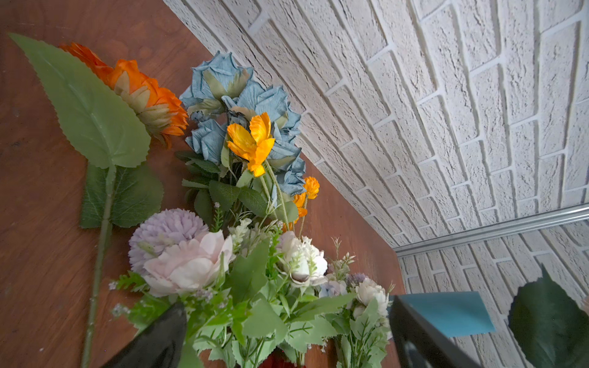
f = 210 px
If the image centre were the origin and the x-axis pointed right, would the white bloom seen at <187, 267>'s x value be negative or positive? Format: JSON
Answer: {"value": "negative"}
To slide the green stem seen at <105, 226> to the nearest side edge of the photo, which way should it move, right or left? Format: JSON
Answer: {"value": "left"}
